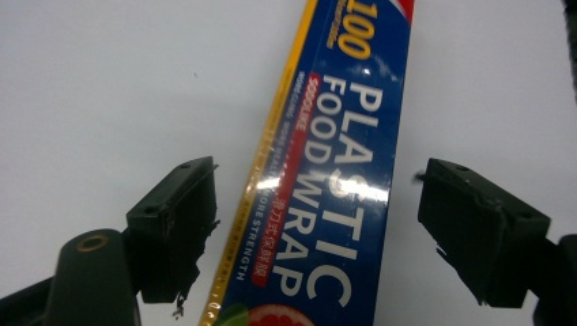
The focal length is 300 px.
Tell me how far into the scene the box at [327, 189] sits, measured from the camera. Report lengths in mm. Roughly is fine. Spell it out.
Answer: One hundred ten millimetres
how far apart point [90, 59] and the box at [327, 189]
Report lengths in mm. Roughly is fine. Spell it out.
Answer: One hundred ninety millimetres
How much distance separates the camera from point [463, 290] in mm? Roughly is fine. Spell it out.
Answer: One hundred forty-eight millimetres
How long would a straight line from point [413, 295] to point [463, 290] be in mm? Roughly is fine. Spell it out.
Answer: Twenty-six millimetres
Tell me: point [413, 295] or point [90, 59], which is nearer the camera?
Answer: Point [413, 295]
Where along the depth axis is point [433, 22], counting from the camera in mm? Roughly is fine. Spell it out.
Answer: Two hundred eighteen millimetres
